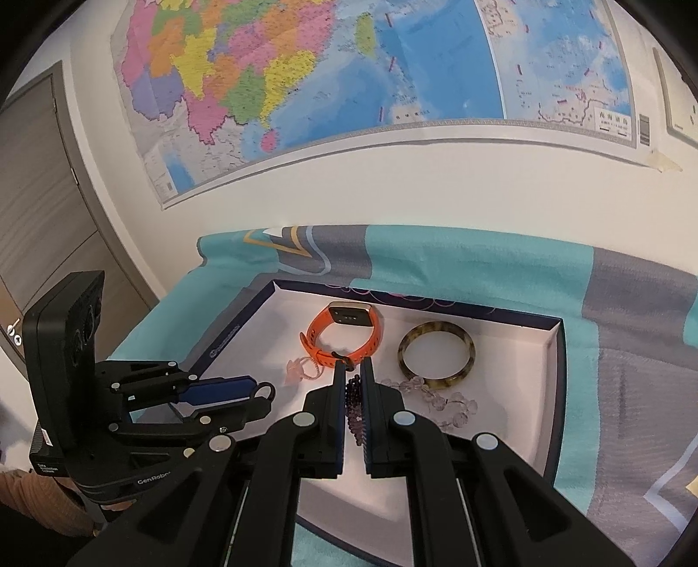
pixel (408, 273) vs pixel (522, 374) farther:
Pixel (408, 273).
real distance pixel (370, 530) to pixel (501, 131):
31 centimeters.
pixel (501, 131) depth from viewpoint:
17 centimeters.
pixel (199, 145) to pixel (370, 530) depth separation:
24 centimeters.
